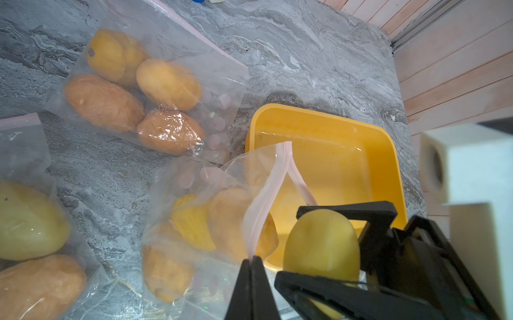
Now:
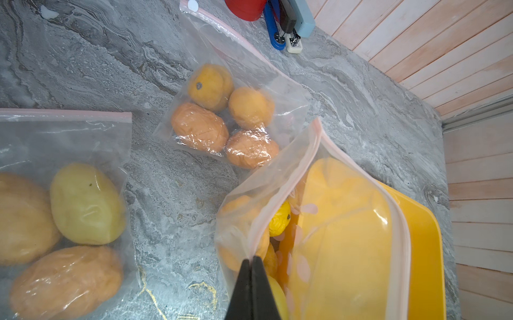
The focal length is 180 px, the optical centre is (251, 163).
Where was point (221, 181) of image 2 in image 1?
[170, 158]
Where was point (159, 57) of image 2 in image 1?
[56, 44]
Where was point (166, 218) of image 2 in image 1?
[119, 211]
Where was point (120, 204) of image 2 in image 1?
[53, 210]
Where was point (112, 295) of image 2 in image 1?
[77, 295]
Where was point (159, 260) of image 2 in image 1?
[124, 251]
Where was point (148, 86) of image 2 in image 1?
[54, 80]
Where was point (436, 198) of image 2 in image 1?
[393, 117]
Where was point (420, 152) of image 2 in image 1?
[372, 77]
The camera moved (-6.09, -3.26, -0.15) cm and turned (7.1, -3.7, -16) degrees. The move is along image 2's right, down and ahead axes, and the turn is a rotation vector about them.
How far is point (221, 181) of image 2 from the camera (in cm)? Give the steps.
Same point in image 1: (170, 158)
Lens distortion: small
Without the rotation = (170, 158) rotated by (-7.1, 3.7, 16) degrees = (185, 160)
Shift in x = 185 - 221 = -36 px
Pixels from centre = 185 - 251 = -66 px
Depth = (focal length * move right - pixels from centre * move ahead) / shift = (180 * (-6.09) - (-66) * (-0.15)) / (-36) = (-1096.2 - 9.9) / (-36) = -1106.1 / (-36) = 30.7 cm
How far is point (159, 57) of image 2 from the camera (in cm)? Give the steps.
Same point in image 1: (56, 44)
Lens distortion: small, but non-square pixels can throw off triangulation
Depth ~ 30.5 cm
